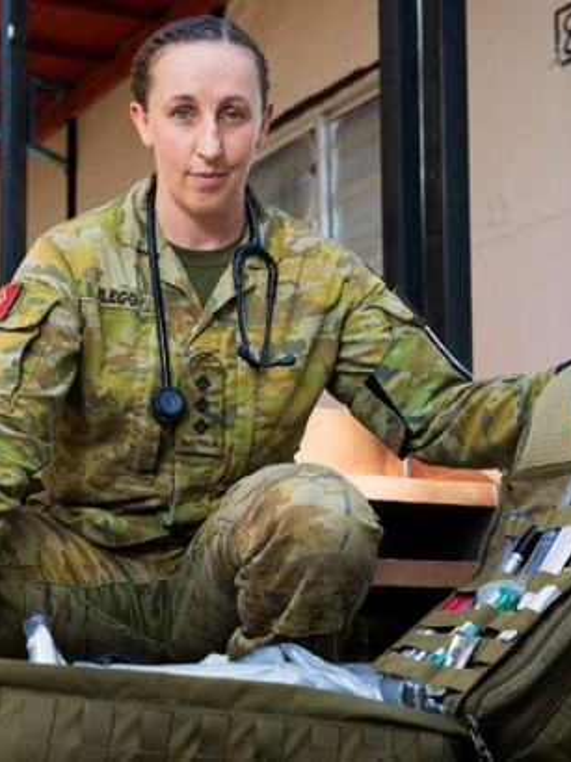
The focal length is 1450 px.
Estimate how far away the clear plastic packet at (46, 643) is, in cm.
171.5
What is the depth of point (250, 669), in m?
1.671
